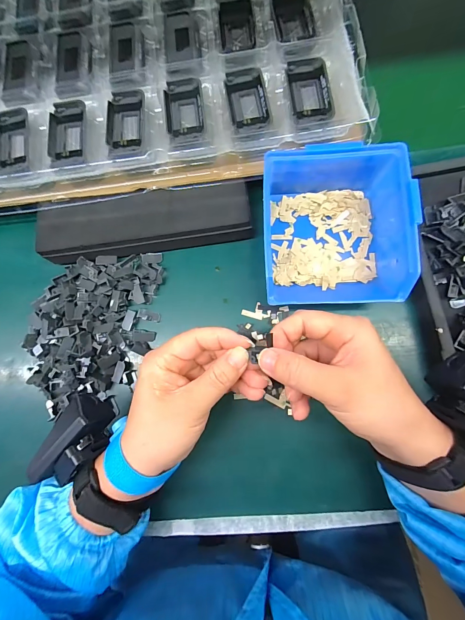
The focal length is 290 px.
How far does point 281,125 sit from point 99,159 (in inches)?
6.86

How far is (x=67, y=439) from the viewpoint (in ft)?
0.710

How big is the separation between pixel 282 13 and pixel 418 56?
37.5 centimetres

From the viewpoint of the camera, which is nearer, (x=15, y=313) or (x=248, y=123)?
(x=248, y=123)

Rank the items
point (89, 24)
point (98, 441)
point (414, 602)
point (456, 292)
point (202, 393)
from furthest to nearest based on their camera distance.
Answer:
point (414, 602)
point (89, 24)
point (456, 292)
point (98, 441)
point (202, 393)

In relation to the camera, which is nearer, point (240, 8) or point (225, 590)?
point (225, 590)

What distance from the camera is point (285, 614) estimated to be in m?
0.199

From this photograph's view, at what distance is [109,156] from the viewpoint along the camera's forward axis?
0.275 meters

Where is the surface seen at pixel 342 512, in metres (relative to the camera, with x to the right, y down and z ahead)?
(0.100, 0.186, 0.264)

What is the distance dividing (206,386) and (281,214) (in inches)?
7.95

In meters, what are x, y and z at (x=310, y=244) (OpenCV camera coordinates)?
(0.081, -0.068, 0.300)

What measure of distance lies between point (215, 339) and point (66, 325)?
18.1 centimetres

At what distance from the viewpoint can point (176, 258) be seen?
0.316 metres

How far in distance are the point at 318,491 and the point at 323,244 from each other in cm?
23.9

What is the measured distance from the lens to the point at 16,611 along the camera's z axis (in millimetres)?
181

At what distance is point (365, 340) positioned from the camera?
0.185 m

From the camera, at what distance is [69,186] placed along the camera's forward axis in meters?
0.292

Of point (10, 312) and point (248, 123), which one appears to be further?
point (10, 312)

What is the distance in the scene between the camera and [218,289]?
0.309 metres

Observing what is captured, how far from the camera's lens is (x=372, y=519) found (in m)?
0.261

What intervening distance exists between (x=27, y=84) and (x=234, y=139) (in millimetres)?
225

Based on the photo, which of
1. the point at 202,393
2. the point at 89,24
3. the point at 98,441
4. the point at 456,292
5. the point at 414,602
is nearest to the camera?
the point at 202,393

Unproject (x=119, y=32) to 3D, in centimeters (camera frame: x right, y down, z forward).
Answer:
(-11.8, -28.9, 30.0)
